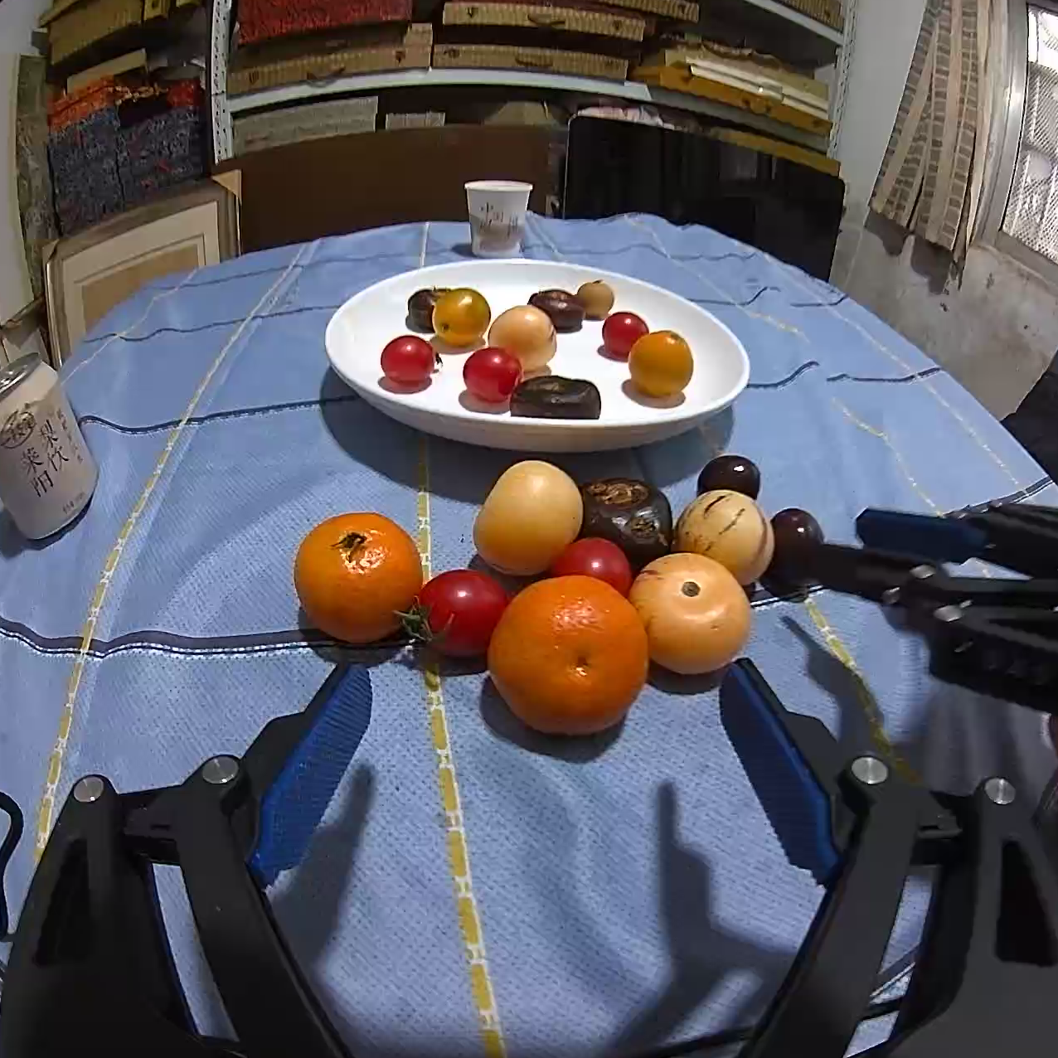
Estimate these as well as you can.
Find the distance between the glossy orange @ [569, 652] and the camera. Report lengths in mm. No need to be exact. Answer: 131
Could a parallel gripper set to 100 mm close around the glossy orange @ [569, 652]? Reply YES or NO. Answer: YES
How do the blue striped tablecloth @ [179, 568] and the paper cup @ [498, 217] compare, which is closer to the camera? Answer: blue striped tablecloth
